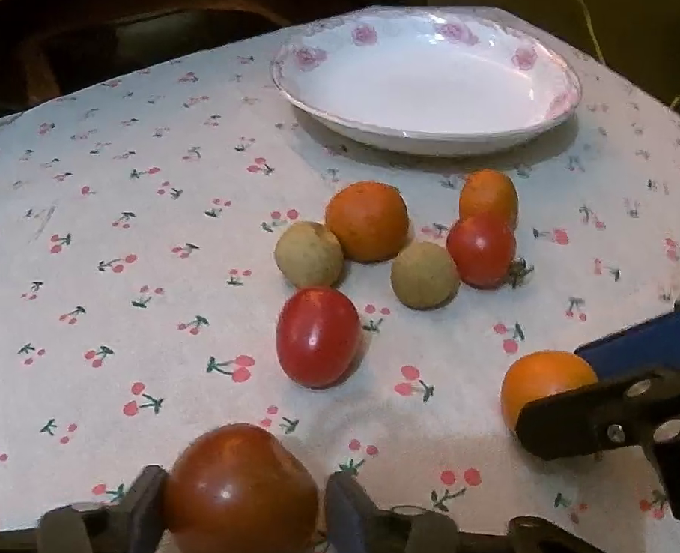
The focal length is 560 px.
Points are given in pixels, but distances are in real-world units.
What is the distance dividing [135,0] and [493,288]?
40.3 centimetres

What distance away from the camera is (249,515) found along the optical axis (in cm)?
12.1

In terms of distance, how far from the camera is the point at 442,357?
201mm

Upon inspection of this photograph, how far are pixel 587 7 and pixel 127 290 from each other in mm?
549

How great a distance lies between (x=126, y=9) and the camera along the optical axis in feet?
1.395

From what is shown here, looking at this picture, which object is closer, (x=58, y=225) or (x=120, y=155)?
(x=58, y=225)

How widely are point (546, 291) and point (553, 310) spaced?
1.0cm

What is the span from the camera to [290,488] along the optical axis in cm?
12.9

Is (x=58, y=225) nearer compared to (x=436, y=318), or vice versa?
(x=436, y=318)

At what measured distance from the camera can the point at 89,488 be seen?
0.532 feet

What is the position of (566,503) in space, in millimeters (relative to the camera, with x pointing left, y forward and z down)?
(-75, 157, 69)

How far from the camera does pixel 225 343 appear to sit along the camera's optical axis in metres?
0.209

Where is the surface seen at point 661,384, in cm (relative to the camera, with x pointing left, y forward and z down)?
(-7.5, 11.2, 2.2)

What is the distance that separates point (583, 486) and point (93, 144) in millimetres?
330

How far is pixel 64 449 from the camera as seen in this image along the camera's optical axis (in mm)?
173

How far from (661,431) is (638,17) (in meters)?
0.629

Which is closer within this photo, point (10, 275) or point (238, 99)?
point (10, 275)

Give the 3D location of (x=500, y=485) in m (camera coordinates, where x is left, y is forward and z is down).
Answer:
(-0.053, 0.164, 0.064)

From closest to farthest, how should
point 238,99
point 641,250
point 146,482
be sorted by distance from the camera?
point 146,482 < point 641,250 < point 238,99

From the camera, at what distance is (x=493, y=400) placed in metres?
0.187

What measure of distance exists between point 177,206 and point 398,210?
0.372 feet

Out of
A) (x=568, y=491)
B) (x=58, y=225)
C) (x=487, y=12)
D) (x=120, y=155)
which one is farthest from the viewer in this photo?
(x=487, y=12)

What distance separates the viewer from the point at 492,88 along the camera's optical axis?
1.105 feet
